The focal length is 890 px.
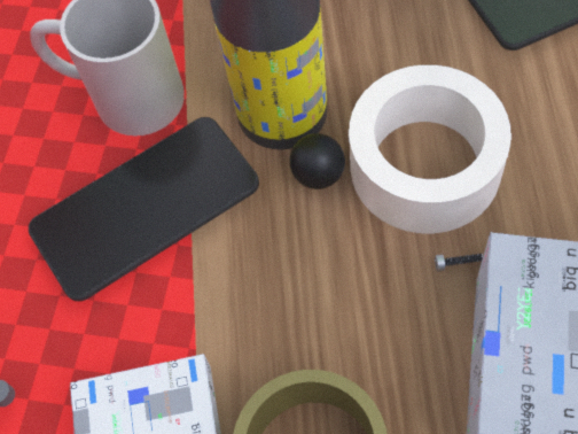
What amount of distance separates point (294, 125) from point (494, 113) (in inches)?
5.55

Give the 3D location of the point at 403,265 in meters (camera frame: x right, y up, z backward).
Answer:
(0.079, -0.034, -0.616)

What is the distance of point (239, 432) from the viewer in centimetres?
52.6

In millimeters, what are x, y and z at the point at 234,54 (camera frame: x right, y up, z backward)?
(-35, 104, -573)

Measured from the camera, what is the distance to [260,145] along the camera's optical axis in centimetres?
66.7

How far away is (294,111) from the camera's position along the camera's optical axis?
2.046ft

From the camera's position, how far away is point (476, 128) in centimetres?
62.9

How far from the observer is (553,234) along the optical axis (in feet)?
2.03

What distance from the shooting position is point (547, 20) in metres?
0.69

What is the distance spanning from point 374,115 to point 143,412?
0.25 m

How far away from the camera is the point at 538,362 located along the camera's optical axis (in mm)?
501

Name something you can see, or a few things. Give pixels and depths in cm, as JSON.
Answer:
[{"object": "mug", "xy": [126, 80], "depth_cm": 61.9}, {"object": "box", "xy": [149, 425], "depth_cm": 55.2}]

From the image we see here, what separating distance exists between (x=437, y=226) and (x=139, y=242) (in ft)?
0.69

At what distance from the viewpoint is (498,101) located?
0.61 metres
